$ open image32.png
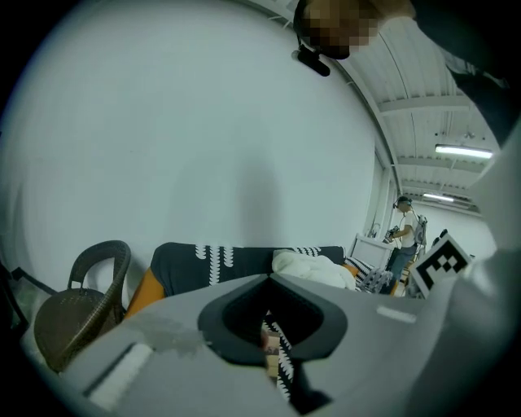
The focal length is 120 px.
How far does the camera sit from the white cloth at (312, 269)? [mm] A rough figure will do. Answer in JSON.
{"value_mm": 651}

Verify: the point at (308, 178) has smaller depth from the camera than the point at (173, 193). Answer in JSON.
{"value": false}

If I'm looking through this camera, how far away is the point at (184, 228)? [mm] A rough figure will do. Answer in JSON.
{"value_mm": 481}

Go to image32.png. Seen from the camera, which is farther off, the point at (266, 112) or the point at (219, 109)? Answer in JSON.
{"value": "point at (266, 112)"}

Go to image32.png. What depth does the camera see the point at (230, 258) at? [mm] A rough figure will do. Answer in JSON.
{"value_mm": 541}

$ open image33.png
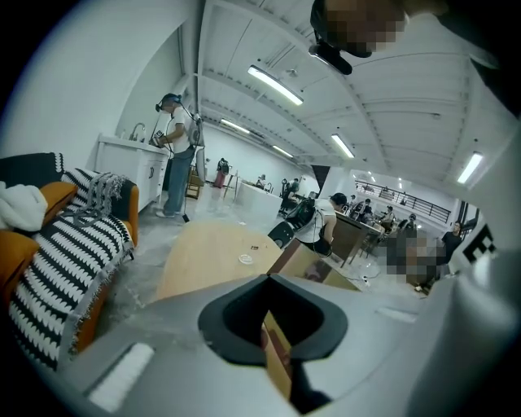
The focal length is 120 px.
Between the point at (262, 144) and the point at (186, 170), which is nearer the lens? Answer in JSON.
{"value": "point at (186, 170)"}

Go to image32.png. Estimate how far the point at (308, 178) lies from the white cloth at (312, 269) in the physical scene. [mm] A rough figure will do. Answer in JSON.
{"value_mm": 582}

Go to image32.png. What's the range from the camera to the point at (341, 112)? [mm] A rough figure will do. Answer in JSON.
{"value_mm": 953}

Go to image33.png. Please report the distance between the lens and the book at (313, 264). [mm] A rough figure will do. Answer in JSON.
{"value_mm": 193}

